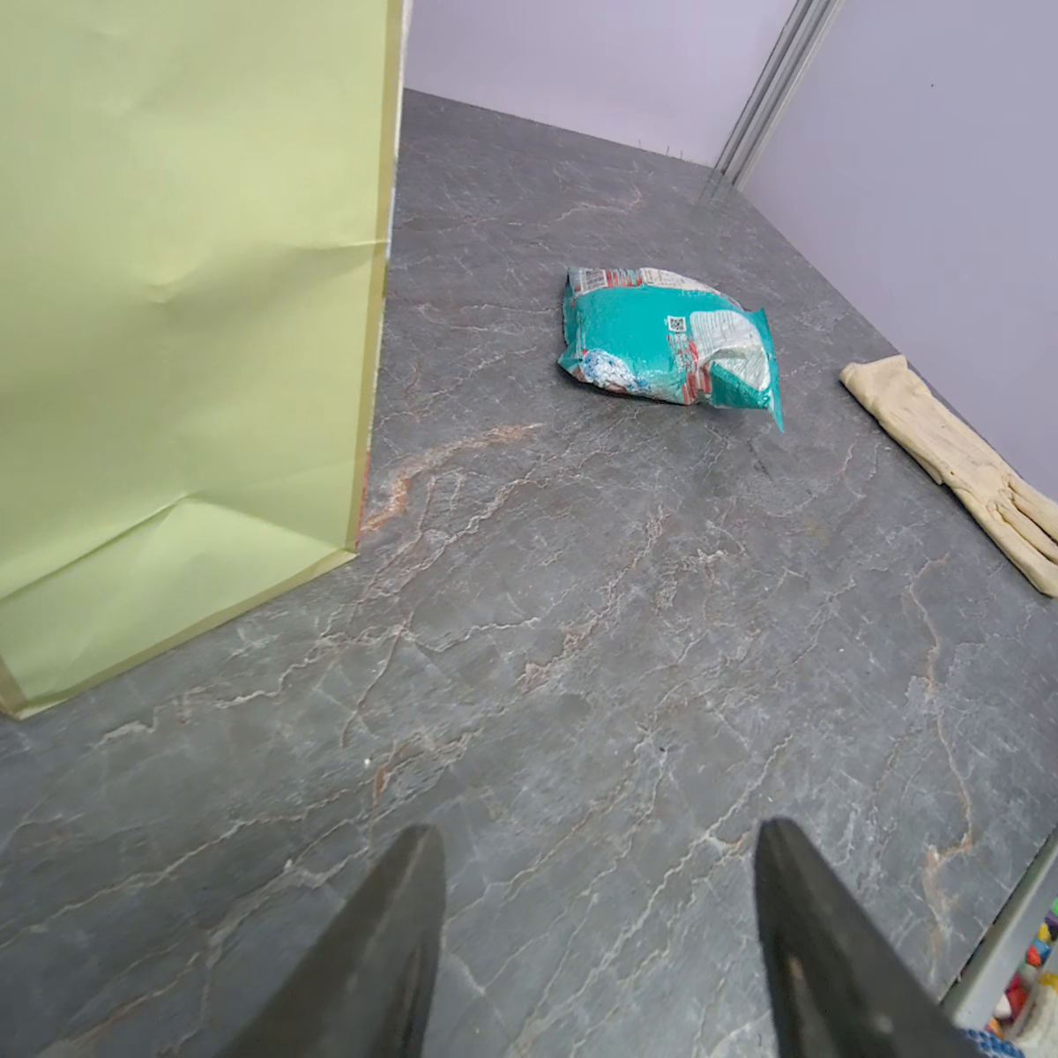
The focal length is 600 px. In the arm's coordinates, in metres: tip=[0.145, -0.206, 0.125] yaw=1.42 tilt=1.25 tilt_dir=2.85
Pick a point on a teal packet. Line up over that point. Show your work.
Teal packet: pixel (664, 352)
Spot straight below the gripper: (422, 982)
Offset right in the picture ~ 0.089 m
Offset up in the picture ~ 0.303 m
Picture right, in the arm's axes = (cos(yaw), sin(yaw)) = (cos(1.42), sin(1.42)) = (0.150, 0.989)
Picture up, in the arm's axes = (-sin(yaw), cos(yaw)) = (-0.989, 0.150)
Move = offset right * picture right + offset up * picture up = 0.089 * (0.150, 0.989) + 0.303 * (-0.989, 0.150) = (-0.286, 0.133) m
Goal = tip + move = (0.145, -0.206) + (-0.286, 0.133) = (-0.141, -0.073) m
Distance to move = sqrt((-0.286)**2 + 0.133**2) = 0.315 m
Lined up before moving (within 0.02 m)? 0.315 >= 0.02, so no
